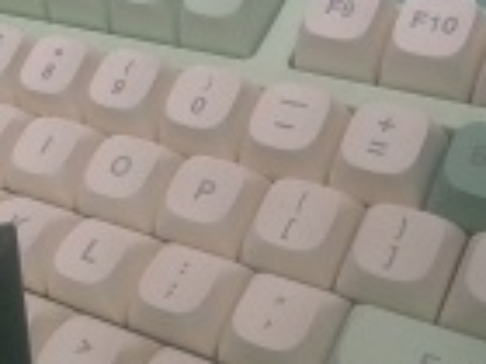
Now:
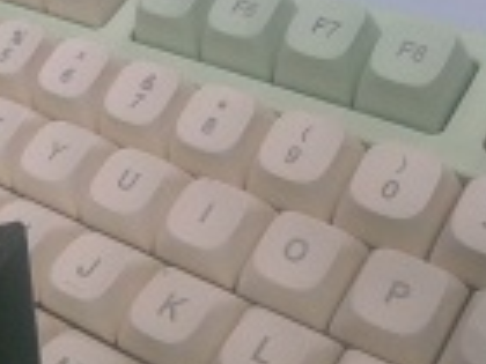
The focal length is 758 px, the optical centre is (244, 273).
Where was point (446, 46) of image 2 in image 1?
out of view
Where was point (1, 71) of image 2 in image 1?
out of view
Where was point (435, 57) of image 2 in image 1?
out of view
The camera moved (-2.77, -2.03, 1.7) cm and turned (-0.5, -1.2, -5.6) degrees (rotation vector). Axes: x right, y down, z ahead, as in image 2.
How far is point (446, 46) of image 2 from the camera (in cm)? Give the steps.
In image 1: out of view, so can't triangulate
Depth by eye ≈ 14.2 cm
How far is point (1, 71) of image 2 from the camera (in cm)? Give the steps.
In image 1: out of view, so can't triangulate
Depth by eye ≈ 16.8 cm
